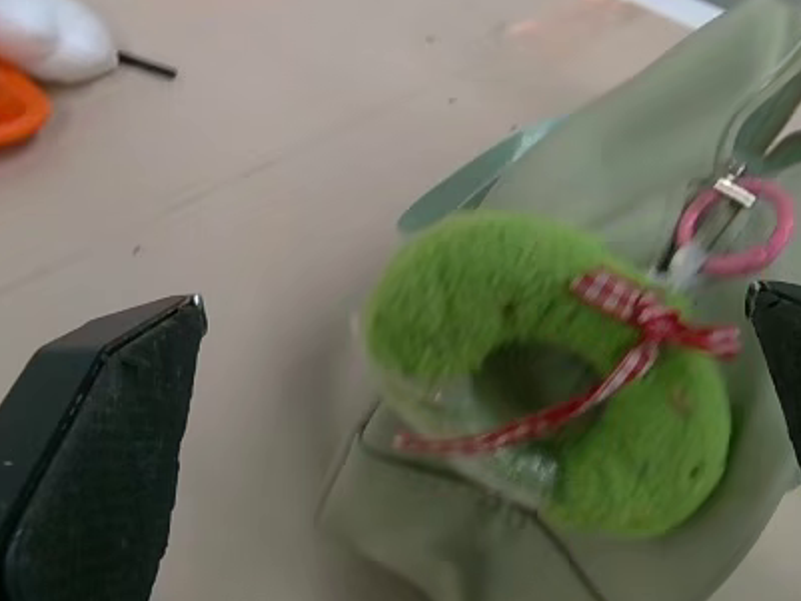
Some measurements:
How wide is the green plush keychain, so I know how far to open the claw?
about 0.045 m

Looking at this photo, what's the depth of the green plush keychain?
about 0.153 m

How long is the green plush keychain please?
about 0.075 m

